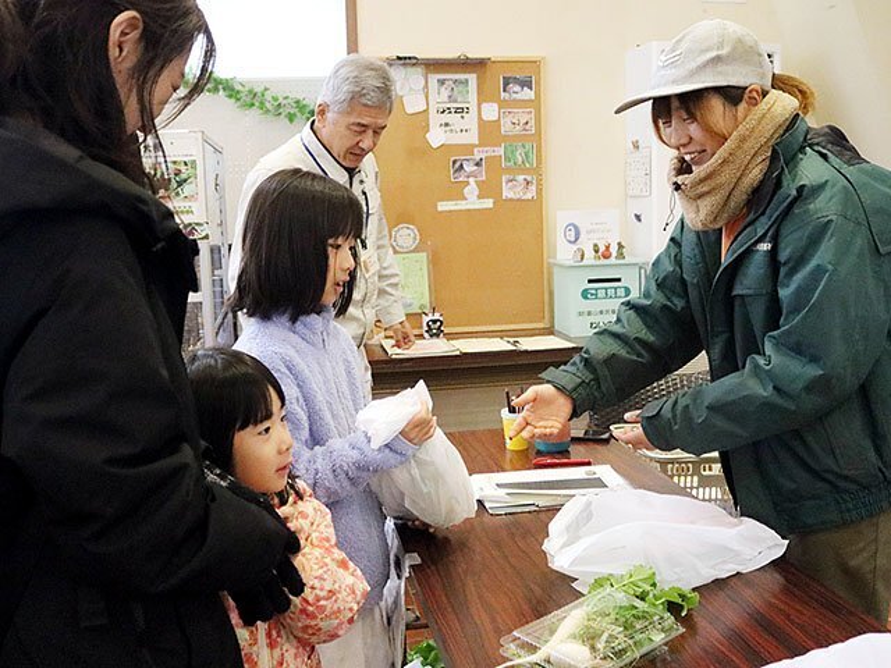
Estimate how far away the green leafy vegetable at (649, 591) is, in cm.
125.4
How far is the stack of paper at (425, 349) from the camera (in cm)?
365.2
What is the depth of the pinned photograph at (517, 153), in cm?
408.2
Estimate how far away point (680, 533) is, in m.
1.402
